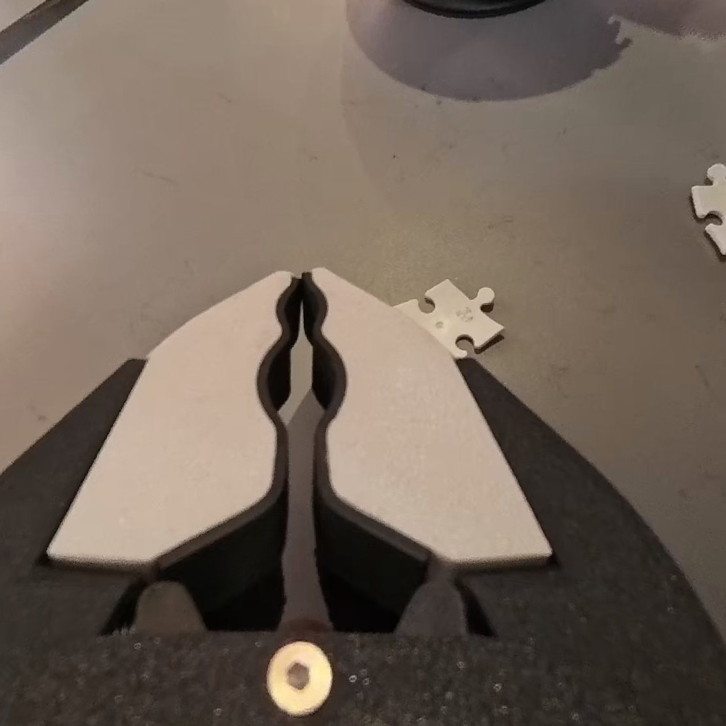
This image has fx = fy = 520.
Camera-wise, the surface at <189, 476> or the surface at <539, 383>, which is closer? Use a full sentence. Measured from the camera, the closer of the surface at <189, 476> and the surface at <539, 383> is the surface at <189, 476>.
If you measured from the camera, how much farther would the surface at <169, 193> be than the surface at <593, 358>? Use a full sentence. The offset in depth of the surface at <169, 193> relative to the surface at <593, 358> is 3.5 cm.
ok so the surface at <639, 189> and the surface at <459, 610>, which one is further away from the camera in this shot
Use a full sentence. Looking at the surface at <639, 189> and the surface at <459, 610>, the one further back is the surface at <639, 189>.
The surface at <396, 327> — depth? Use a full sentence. The range from the camera to the surface at <396, 327> is 10.5 cm.
